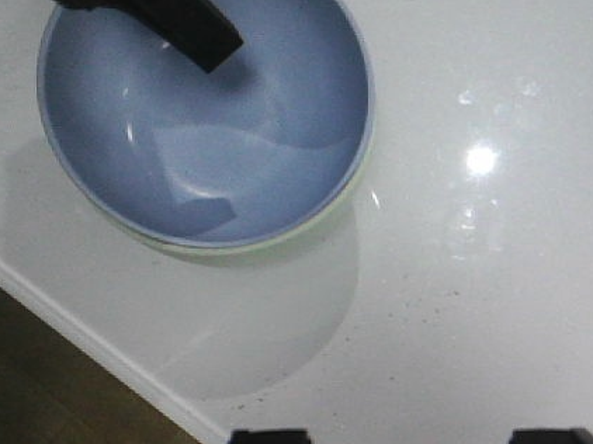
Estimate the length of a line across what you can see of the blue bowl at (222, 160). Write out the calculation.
Physical span ≈ 13.6 cm
Edge pixels: (41, 112), (371, 112)
Span in the image = 371 - 41 = 330 px
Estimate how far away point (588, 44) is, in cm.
39.0
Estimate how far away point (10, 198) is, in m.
0.35
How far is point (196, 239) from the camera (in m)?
0.31
